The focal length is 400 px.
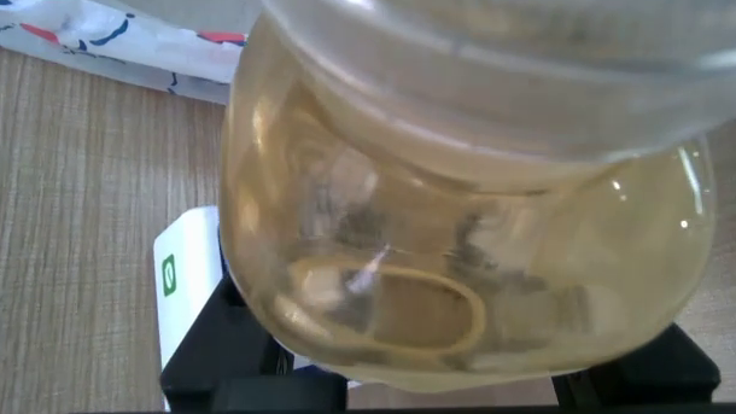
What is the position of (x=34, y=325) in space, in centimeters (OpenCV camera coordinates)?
(-14.2, 5.0, 16.9)

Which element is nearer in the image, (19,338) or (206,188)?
(19,338)

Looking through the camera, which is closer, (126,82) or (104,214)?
(104,214)

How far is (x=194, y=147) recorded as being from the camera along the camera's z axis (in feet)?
0.801

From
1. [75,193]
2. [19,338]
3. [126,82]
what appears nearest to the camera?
[19,338]

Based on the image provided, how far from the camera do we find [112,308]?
0.188 m

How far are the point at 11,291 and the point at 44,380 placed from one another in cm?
4.0

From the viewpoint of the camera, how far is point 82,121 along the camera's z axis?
210 mm

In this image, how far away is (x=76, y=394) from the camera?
16.9 cm

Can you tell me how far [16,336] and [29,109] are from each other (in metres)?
0.110

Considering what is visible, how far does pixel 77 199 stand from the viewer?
19.6cm

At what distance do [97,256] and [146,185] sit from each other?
46mm

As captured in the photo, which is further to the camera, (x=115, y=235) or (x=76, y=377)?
(x=115, y=235)

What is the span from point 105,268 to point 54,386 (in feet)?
0.172

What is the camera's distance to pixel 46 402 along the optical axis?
16.2cm

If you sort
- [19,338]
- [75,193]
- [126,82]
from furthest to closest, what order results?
1. [126,82]
2. [75,193]
3. [19,338]

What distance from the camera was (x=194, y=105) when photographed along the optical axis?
25.4 centimetres

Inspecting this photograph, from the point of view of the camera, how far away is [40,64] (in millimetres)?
208

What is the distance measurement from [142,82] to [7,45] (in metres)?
0.058

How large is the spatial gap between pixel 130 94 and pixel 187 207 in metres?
0.075

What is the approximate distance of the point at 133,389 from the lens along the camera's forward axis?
18.1 cm

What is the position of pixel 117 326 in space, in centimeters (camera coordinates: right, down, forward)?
(-11.8, 5.6, 18.6)

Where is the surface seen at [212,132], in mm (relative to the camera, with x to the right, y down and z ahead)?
(-100, -48, 254)
